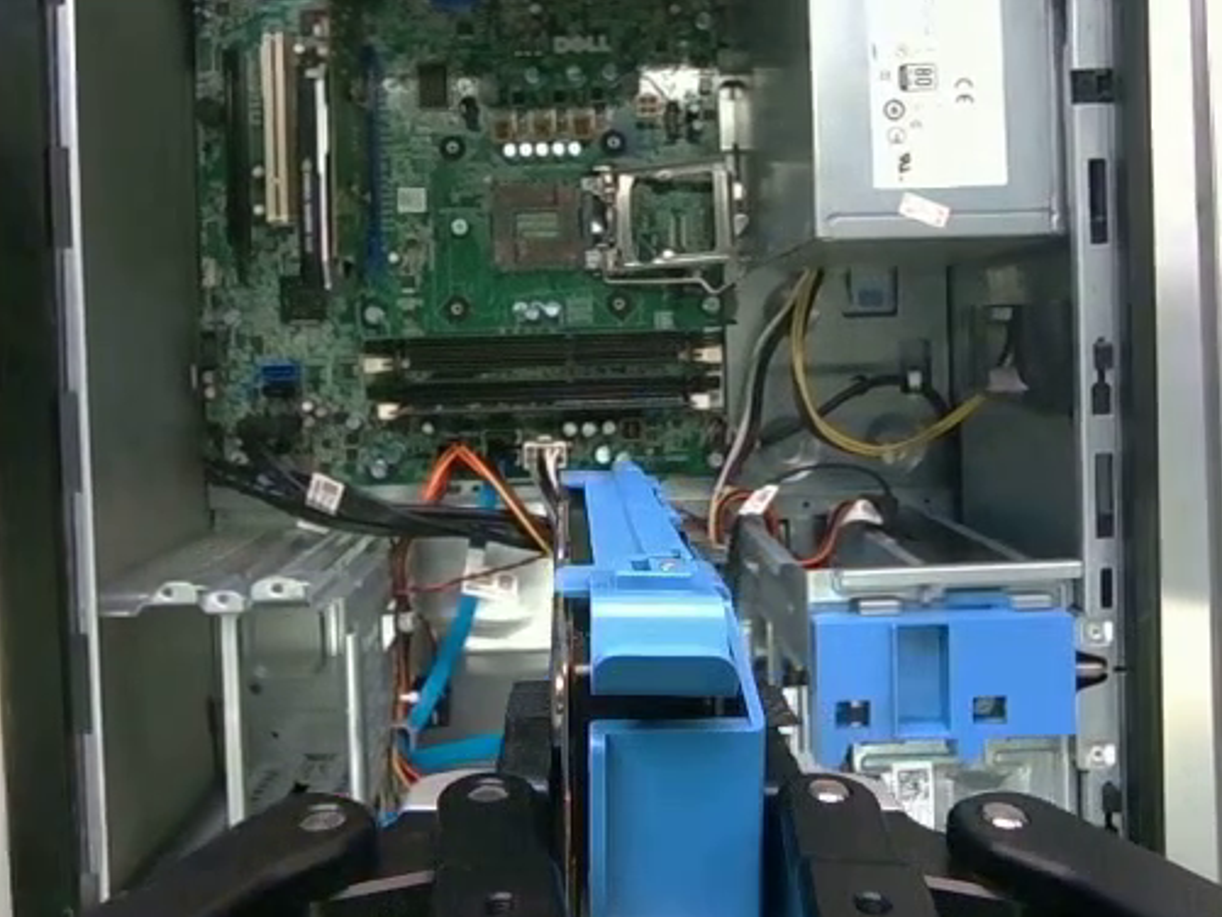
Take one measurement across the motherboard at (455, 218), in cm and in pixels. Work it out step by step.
Actual size ≈ 24.7 cm
Edge pixels: (200, 224), (736, 212)
Size in the image = √((736 - 200)² + (224 - 212)²) = 536 px
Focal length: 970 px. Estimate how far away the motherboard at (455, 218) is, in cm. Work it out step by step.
Distance from the camera = focal length · actual size / size in the image = 970 · 24.7 / 536 = 44.7 cm
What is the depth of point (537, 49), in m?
0.450
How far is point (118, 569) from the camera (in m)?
0.335
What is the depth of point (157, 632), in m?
0.398
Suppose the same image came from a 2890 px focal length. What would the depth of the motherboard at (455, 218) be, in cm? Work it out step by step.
Distance from the camera = focal length · actual size / size in the image = 2890 · 24.7 / 536 = 133.2 cm
